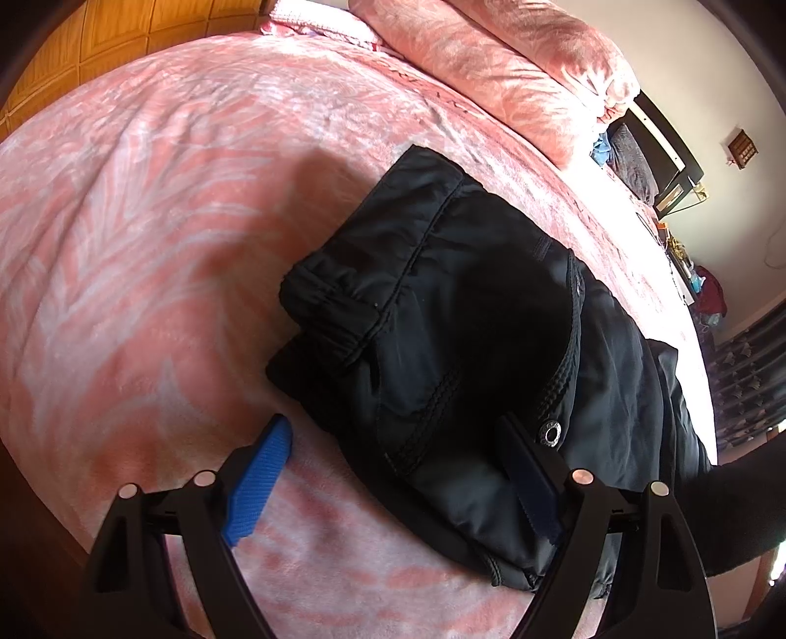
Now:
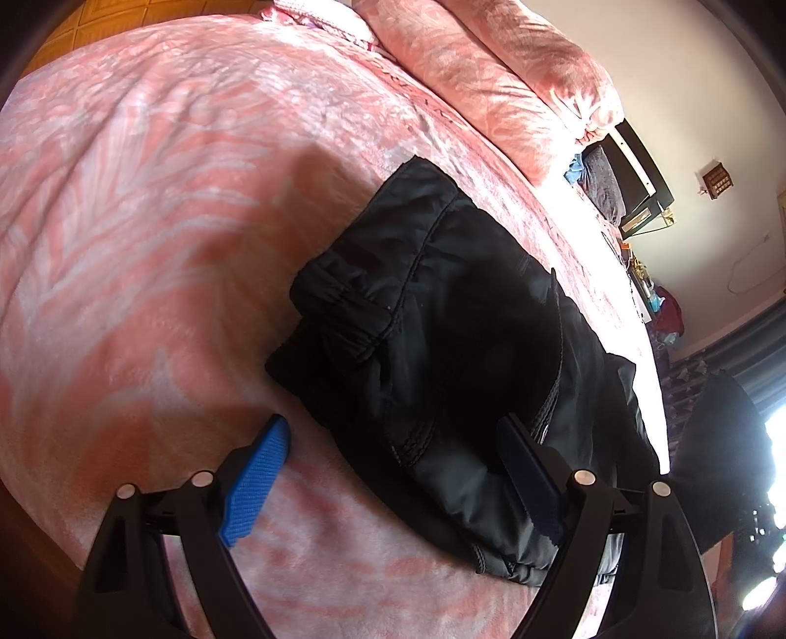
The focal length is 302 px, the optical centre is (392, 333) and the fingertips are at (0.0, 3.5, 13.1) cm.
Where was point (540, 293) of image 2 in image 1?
[564, 277]
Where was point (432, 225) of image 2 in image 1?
[435, 214]
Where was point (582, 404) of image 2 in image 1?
[615, 398]
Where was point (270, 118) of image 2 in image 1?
[271, 128]
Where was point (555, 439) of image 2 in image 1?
[584, 438]
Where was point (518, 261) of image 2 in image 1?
[537, 245]
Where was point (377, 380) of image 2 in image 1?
[367, 383]
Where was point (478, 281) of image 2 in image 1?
[491, 270]
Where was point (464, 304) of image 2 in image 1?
[474, 296]
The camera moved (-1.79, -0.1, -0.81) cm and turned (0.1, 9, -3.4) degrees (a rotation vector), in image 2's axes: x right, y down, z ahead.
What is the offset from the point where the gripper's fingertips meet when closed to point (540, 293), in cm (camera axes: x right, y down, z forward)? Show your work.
Match in image 1: (564, 277)
Lens distortion: too large to triangulate
Estimated depth ≈ 16.6 cm
Right of the camera ≈ 8.9 cm
Down from the camera ≈ -2.5 cm
From the fingertips = (right, down, depth) - fingertips = (8.9, -2.5, 16.6) - (0.0, 3.5, 13.1) = (8.9, -6.0, 3.5) cm
Between the fingers? no
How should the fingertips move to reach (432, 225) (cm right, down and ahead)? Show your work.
Match in image 1: (435, 214)
Lens distortion: small
With the camera's turn undone = (435, 214) rotated by (-0.1, -9, 3.4) degrees = (394, 217)
Parallax in x = 394 - 432 = -38 px
Pixels from centre = 394 - 392 = 2 px
Depth = (focal length · move right - pixels from centre · move ahead) / parallax = (302 · (-1.79) - 2 · (-0.81)) / (-38) = (-540.58 - (-1.62)) / (-38) = -538.96 / (-38) = 14.2 cm
Right of the camera ≈ 2.0 cm
Down from the camera ≈ -5.4 cm
From the fingertips = (right, down, depth) - fingertips = (2.0, -5.4, 14.2) - (0.0, 3.5, 13.1) = (2.0, -8.9, 1.1) cm
Between the fingers? no
